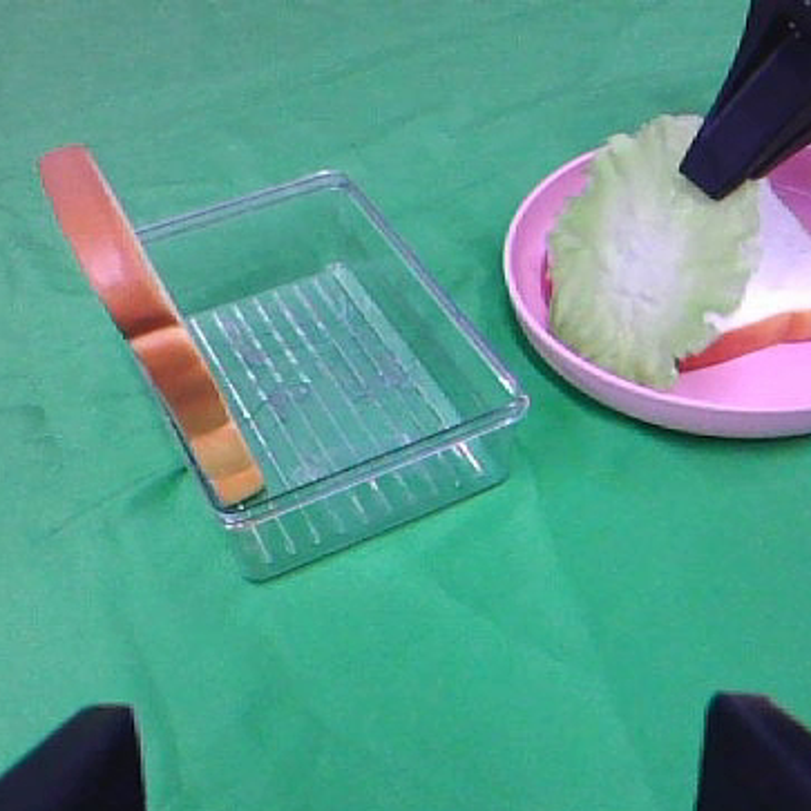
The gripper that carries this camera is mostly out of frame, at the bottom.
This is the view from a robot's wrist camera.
**Left or right: which way must the jaws travel to line up with the plate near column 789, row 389?
A. right
B. left**
A

**State the lateral offset of the lettuce with respect to the gripper tips.
A. 0.108 m left
B. 0.108 m right**
B

**The plate — how far ahead of the fingertips along the approach axis?
A. 0.195 m
B. 0.375 m**
B

**Forward distance along the gripper's pointing direction, fingertips to the lettuce?
A. 0.212 m
B. 0.383 m**
B

